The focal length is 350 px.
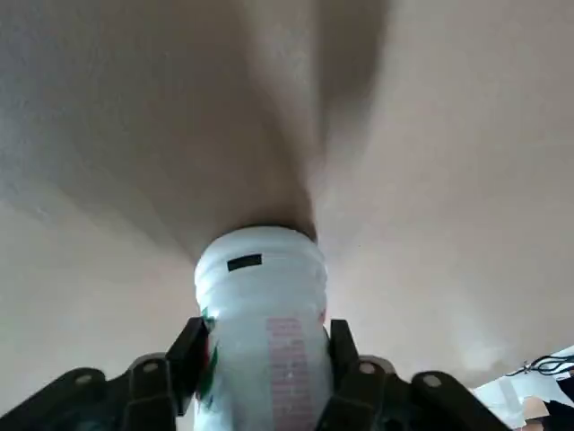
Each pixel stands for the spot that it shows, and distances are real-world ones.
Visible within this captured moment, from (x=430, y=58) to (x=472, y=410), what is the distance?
0.309 ft

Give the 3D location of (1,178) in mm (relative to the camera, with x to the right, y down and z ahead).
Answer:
(-92, -13, 110)

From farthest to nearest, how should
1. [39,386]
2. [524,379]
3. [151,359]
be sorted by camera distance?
[524,379] > [39,386] > [151,359]

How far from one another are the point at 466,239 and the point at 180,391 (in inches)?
6.44

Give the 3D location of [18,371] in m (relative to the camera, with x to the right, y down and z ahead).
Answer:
(-0.206, 0.115, 0.263)

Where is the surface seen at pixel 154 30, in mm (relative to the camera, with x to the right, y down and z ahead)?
(-32, -45, 81)

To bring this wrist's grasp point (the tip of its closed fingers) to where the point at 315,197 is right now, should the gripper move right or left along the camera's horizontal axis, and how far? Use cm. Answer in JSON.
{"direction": "right", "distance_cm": 1.9}

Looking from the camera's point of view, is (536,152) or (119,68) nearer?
(119,68)

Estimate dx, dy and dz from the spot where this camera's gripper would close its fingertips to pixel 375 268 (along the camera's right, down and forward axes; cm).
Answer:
(6.0, -2.3, 5.0)

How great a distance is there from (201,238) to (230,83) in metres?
0.08

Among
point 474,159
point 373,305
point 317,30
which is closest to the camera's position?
point 317,30

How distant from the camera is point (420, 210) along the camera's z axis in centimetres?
16.2

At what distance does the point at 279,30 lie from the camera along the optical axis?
0.281ft

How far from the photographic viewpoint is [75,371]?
10.2cm

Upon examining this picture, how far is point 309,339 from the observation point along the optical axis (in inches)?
4.92

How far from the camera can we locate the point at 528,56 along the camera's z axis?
4.02 inches

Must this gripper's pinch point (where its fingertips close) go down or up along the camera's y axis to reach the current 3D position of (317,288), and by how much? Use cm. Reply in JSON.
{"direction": "up", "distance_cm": 2.2}

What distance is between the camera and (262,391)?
0.11 metres

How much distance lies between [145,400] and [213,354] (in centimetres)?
4.4

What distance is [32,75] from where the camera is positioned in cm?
8.6

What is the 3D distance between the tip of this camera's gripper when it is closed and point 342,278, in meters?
0.07

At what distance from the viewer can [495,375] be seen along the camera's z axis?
75.0cm

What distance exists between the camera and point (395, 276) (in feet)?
0.72

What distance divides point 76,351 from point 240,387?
195 mm

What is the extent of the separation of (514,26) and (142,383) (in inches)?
5.60

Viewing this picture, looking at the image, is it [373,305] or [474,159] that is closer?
[474,159]

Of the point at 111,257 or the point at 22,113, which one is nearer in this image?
the point at 22,113
